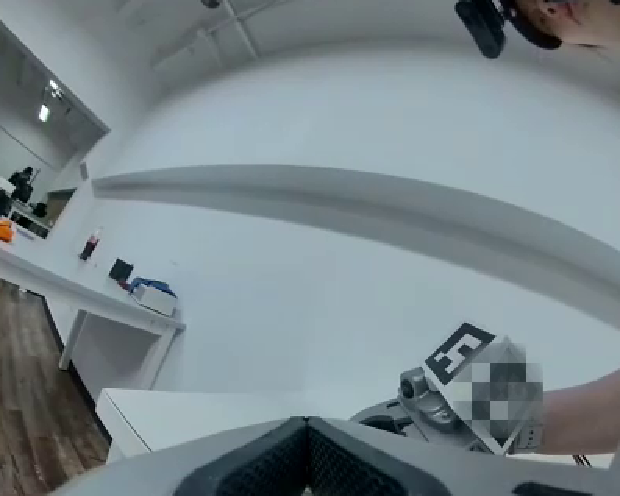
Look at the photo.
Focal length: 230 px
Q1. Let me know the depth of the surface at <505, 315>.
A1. That's 585 millimeters.

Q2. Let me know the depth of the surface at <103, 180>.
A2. That's 1978 millimeters.

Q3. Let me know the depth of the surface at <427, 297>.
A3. That's 686 millimeters.

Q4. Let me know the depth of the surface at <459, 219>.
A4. That's 770 millimeters.

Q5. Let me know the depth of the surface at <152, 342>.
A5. That's 814 millimeters.

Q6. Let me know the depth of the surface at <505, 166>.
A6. That's 686 millimeters.

